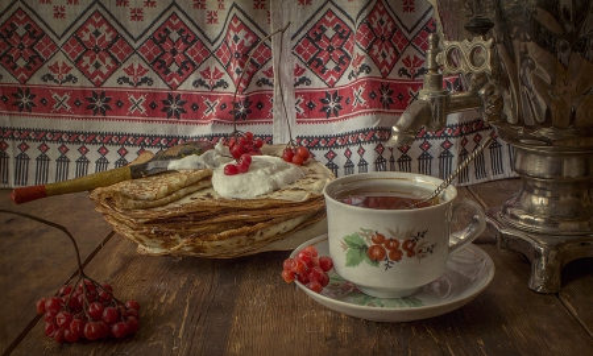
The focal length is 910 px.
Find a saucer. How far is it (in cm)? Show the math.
Pixel: (414, 306)
Endpoints: (309, 296), (490, 280)
Span in pixels = √((490 − 309)² + (296 − 280)²) = 182 px
Real span ≈ 12.5 cm
Distance from the camera = focal length × real span / span in pixels = 910 × 12.5 / 182 = 62.5 cm
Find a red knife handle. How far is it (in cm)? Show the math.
Pixel: (71, 185)
Endpoints: (11, 198), (129, 173)
Span in pixels = √((129 − 11)² + (198 − 173)²) = 121 px
Real span ≈ 9.9 cm
Distance from the camera = focal length × real span / span in pixels = 910 × 9.9 / 121 = 74.5 cm
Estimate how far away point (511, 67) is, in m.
0.633
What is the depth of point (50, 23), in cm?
96.5
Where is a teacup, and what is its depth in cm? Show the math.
Pixel: (394, 232)
Endpoints: (328, 231), (481, 232)
Span in pixels = √((481 − 328)² + (232 − 231)²) = 153 px
Real span ≈ 10.2 cm
Distance from the camera = focal length × real span / span in pixels = 910 × 10.2 / 153 = 60.7 cm
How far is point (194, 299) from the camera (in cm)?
65.7
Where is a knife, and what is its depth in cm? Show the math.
Pixel: (113, 173)
Endpoints: (13, 199), (211, 147)
Span in pixels = √((211 − 13)² + (199 − 147)²) = 205 px
Real span ≈ 17.0 cm
Distance from the camera = focal length × real span / span in pixels = 910 × 17.0 / 205 = 75.5 cm
